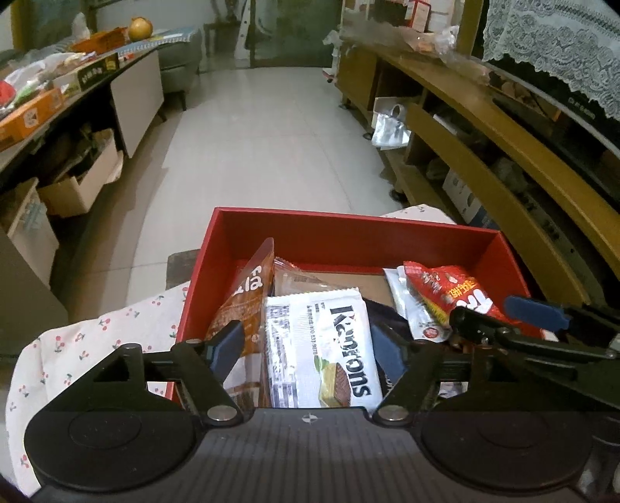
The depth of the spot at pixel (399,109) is 806 mm.
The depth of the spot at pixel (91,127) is 593 mm.
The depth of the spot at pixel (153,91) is 924 mm.
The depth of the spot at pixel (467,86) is 570 mm.
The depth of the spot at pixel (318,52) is 1993 mm.
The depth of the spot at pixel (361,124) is 1223 mm.
